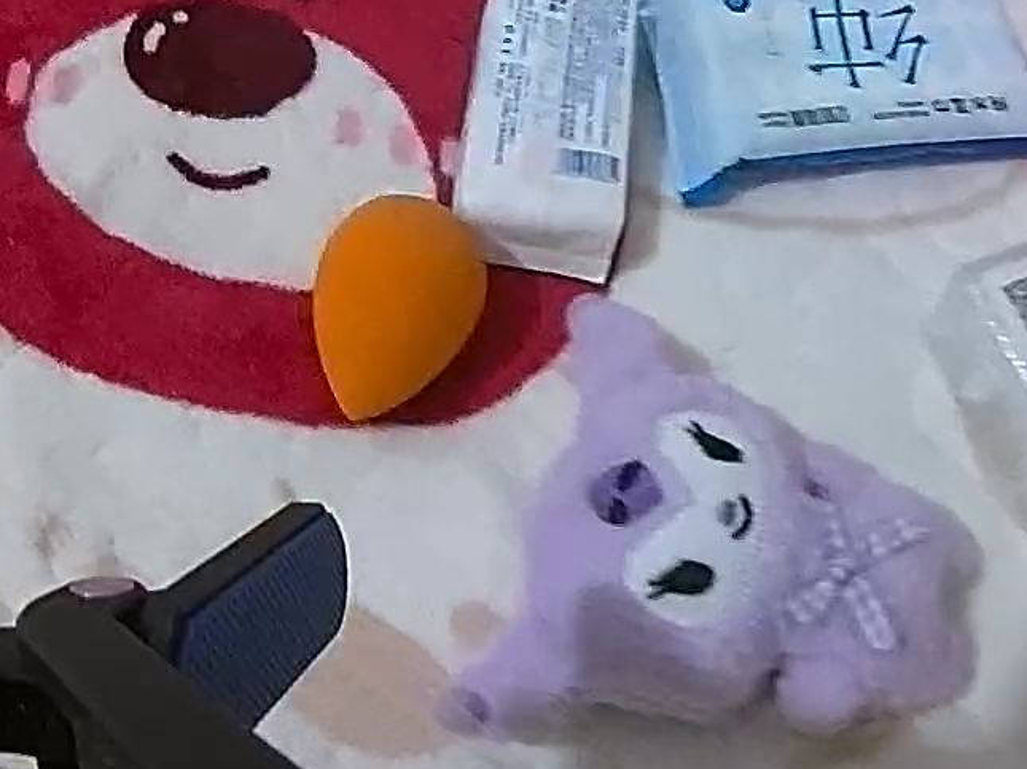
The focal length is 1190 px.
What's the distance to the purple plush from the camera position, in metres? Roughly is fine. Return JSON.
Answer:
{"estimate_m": 0.23}
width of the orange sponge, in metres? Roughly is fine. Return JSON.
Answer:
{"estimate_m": 0.04}
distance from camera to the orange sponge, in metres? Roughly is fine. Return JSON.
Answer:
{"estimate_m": 0.26}
